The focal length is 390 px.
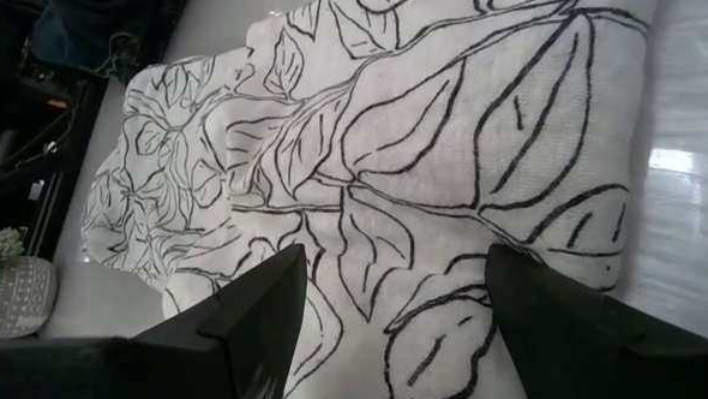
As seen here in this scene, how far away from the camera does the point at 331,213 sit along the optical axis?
0.156 meters

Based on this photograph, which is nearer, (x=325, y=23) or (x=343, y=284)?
(x=343, y=284)

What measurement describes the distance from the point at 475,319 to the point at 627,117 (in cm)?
6.8

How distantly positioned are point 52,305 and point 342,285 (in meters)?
0.490

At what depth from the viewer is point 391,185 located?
0.449ft

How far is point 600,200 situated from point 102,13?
0.442m

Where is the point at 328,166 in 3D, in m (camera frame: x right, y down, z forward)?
(-0.010, -0.014, 0.160)

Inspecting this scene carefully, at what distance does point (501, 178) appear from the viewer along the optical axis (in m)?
0.111

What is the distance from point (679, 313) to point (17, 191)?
66.2 cm

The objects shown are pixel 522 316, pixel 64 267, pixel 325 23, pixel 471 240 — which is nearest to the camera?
pixel 522 316

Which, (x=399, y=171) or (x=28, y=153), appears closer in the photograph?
(x=399, y=171)

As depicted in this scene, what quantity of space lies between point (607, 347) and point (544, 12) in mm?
98

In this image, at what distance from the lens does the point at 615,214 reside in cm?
9.4

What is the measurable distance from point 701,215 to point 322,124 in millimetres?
127

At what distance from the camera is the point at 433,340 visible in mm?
116

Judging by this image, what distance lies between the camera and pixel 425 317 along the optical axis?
12.0 cm

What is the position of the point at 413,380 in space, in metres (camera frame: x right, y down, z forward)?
(0.018, 0.055, 0.117)

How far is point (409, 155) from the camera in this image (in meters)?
0.132

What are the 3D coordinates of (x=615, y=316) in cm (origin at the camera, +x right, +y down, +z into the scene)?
(4.5, 2.0, 6.5)

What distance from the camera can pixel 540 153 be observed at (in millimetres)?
105

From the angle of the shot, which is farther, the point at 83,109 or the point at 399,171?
the point at 83,109

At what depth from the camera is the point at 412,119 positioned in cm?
13.4

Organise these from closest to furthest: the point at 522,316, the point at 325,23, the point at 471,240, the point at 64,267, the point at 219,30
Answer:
the point at 522,316 → the point at 471,240 → the point at 325,23 → the point at 219,30 → the point at 64,267
